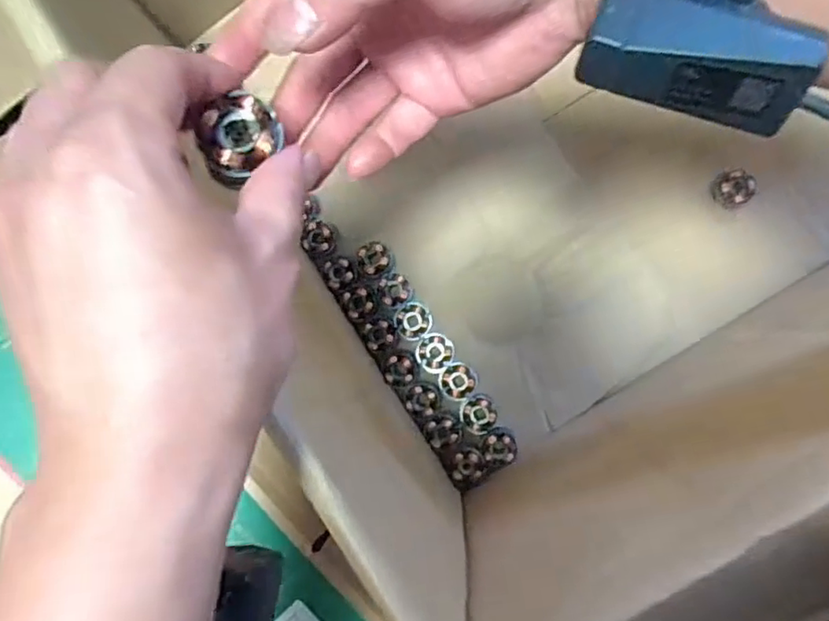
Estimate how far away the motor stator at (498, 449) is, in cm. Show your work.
Edge pixels: (499, 426), (499, 467)
Real size ≈ 3.2 cm
Size in pixels = 467 − 426 = 41 px
Focal length ≈ 610 px
Distance = focal length × real size ÷ size in pixels = 610 × 3.2 ÷ 41 = 47.6 cm
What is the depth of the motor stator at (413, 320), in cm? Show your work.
Edge pixels: (397, 332), (429, 310)
Real size ≈ 3.2 cm
Size in pixels = √((429 − 397)² + (332 − 310)²) = 39 px
Distance = focal length × real size ÷ size in pixels = 610 × 3.2 ÷ 39 = 50.1 cm
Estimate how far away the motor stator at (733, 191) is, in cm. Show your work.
Edge pixels: (710, 188), (757, 188)
Real size ≈ 3.8 cm
Size in pixels = 757 − 710 = 47 px
Distance = focal length × real size ÷ size in pixels = 610 × 3.8 ÷ 47 = 49.3 cm
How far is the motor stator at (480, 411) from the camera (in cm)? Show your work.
Edge pixels: (478, 393), (478, 435)
Real size ≈ 3.3 cm
Size in pixels = 435 − 393 = 42 px
Distance = focal length × real size ÷ size in pixels = 610 × 3.3 ÷ 42 = 47.9 cm
